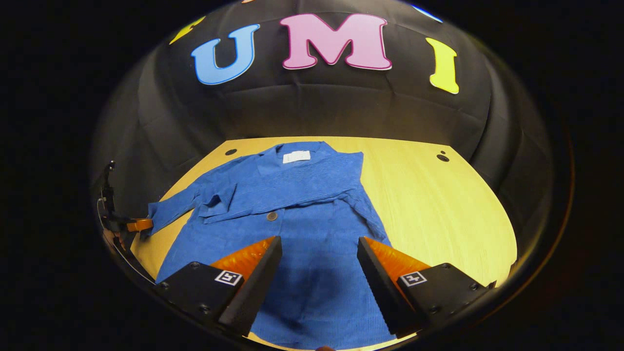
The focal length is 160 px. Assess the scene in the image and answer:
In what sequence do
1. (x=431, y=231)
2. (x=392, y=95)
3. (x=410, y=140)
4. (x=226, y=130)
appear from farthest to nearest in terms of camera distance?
1. (x=226, y=130)
2. (x=410, y=140)
3. (x=392, y=95)
4. (x=431, y=231)

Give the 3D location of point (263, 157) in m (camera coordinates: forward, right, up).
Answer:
(0.454, -0.152, 0.075)

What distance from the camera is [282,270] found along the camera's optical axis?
202 mm

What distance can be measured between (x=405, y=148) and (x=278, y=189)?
0.483m

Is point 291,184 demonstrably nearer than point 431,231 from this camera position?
No

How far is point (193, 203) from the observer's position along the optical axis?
12.84 inches

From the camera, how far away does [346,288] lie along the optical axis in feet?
0.559

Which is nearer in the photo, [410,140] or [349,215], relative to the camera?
[349,215]

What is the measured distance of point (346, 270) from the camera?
0.196 meters

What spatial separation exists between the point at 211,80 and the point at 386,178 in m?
0.771

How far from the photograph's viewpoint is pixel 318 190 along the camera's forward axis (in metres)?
0.329

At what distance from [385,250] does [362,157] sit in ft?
1.229

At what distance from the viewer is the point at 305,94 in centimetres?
48.2

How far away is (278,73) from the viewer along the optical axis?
1.374ft

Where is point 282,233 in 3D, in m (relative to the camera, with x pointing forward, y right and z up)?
(0.262, -0.055, -0.111)

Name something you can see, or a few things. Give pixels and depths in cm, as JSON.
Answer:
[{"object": "yellow worktop", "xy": [438, 204], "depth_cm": 28.5}, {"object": "jacket", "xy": [292, 195], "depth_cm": 32.5}]

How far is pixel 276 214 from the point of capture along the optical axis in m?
0.294

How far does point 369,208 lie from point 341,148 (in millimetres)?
308
